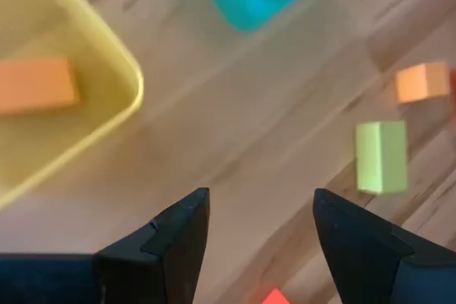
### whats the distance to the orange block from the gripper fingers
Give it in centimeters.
about 17.0 cm

